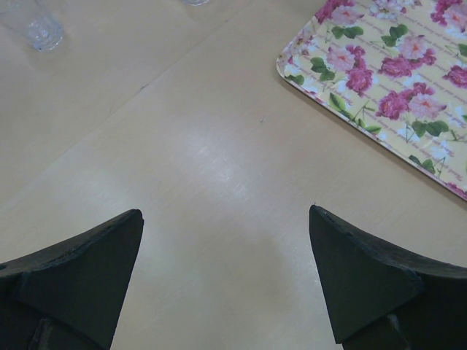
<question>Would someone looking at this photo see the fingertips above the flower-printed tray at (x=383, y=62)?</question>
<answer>No.</answer>
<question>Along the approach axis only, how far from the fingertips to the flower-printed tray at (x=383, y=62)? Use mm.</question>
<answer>The flower-printed tray at (x=383, y=62): 235 mm.</answer>
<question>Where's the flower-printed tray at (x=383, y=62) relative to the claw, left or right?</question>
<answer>I'm going with right.</answer>
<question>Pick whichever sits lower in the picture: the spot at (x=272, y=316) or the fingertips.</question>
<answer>The spot at (x=272, y=316) is lower in the picture.</answer>
